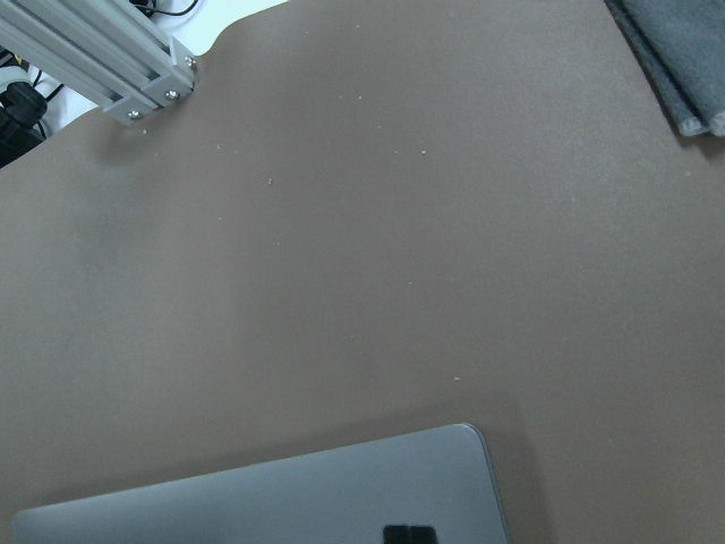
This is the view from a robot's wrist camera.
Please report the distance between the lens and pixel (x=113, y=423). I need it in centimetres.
Around 33.2cm.
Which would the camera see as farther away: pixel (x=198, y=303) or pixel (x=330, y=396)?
Pixel (x=198, y=303).
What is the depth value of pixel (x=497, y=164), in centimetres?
Around 27.5cm.
